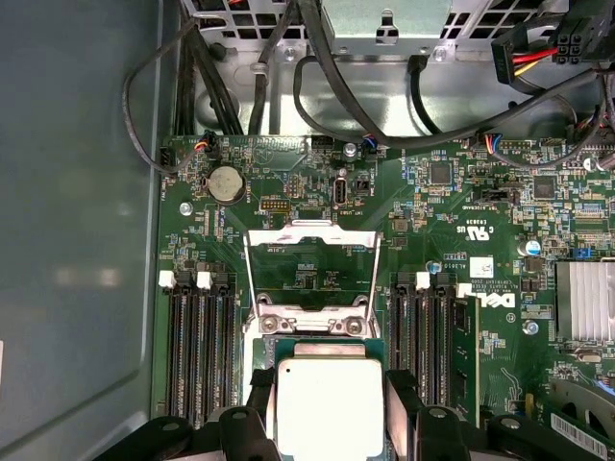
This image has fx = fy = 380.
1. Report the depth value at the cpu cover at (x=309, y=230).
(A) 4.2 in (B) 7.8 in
(B) 7.8 in
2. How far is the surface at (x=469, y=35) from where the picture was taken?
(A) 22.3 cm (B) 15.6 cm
(A) 22.3 cm
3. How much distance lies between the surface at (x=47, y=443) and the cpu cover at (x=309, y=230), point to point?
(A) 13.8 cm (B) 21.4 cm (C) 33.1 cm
(A) 13.8 cm
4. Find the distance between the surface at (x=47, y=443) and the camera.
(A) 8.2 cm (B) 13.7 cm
(B) 13.7 cm
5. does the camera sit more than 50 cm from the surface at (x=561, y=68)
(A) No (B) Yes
(A) No
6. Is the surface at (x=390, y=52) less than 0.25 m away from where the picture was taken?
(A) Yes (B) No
(A) Yes
